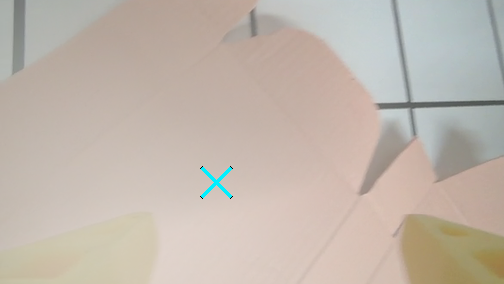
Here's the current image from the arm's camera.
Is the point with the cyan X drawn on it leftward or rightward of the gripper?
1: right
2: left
2: left
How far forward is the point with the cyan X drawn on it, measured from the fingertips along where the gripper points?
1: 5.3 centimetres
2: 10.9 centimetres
1: 5.3 centimetres
